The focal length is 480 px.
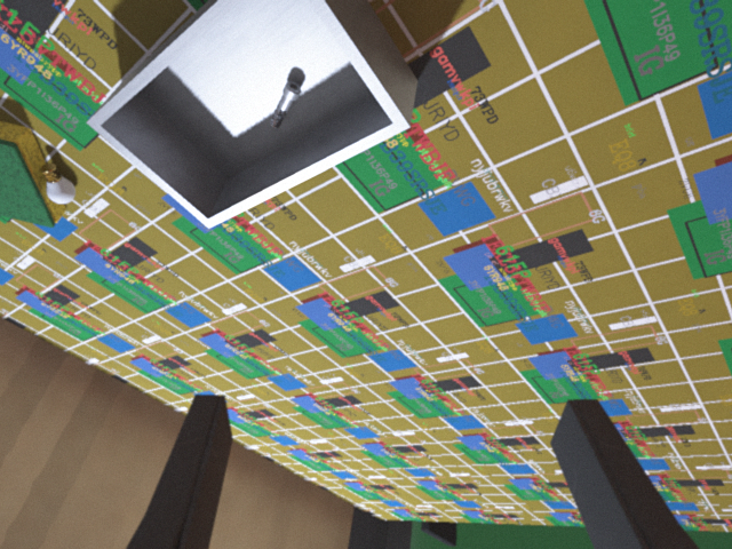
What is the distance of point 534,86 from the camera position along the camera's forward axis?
32.5cm

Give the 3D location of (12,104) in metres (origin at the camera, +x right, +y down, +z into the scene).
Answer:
(-0.311, -0.149, 0.396)

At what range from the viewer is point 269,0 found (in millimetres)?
300

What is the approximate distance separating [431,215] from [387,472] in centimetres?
75.8

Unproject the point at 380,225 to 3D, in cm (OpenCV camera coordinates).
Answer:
(1.3, -4.5, 44.7)

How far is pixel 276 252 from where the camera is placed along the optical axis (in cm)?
50.0

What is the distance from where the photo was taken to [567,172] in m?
0.374

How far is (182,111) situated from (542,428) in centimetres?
64.7

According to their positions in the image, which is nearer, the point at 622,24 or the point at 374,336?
the point at 622,24

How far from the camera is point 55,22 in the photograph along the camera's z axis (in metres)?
0.332

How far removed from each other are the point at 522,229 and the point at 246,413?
0.660 m

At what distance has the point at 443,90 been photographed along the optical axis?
0.336 meters

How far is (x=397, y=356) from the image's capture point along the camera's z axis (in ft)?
2.067

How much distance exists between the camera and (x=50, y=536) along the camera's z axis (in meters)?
0.802

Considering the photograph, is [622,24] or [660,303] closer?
[622,24]

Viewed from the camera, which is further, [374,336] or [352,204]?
[374,336]

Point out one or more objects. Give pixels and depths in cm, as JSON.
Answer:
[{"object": "bulb", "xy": [57, 184], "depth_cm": 44.2}, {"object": "sponge", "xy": [2, 167], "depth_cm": 41.8}, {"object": "bolt", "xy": [285, 102], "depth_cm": 34.4}, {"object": "bin", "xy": [240, 93], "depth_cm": 35.4}]

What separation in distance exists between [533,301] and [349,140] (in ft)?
0.919
